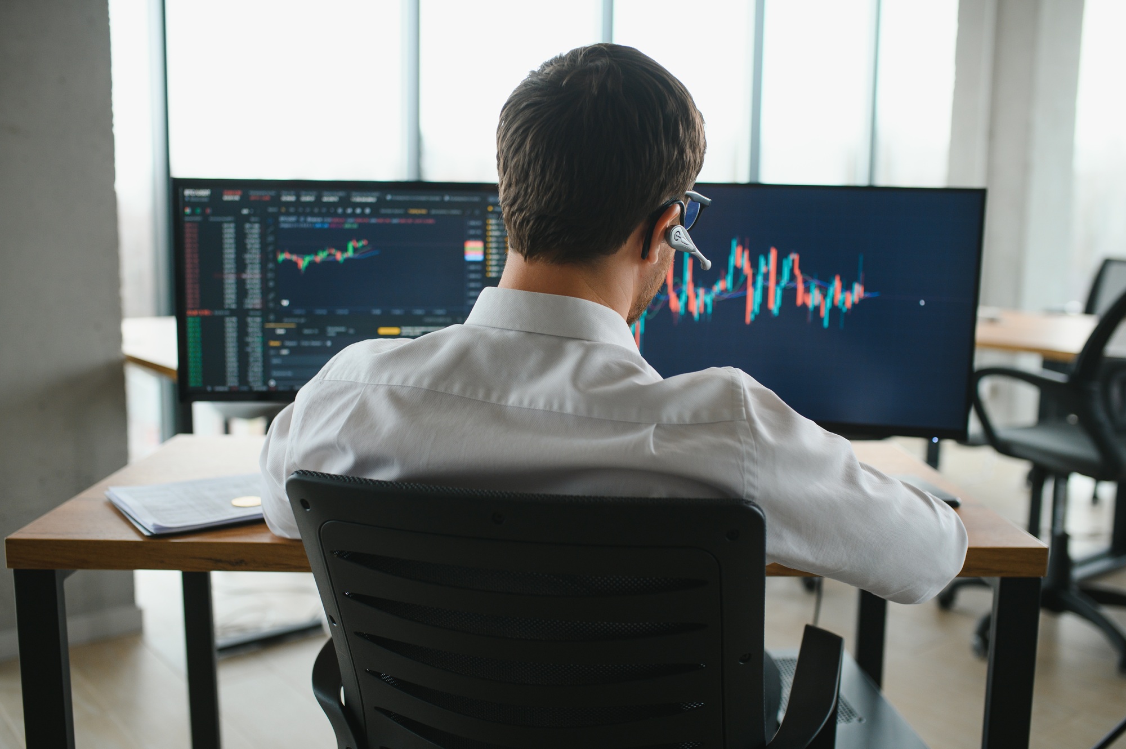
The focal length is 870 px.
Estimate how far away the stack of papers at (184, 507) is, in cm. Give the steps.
Endpoints: (107, 497), (264, 483)
Physical size ≈ 22.2 cm
Size in pixels = √((264 - 107)² + (497 - 483)²) = 158 px
Depth = focal length · physical size / size in pixels = 870 · 22.2 / 158 = 122.2 cm
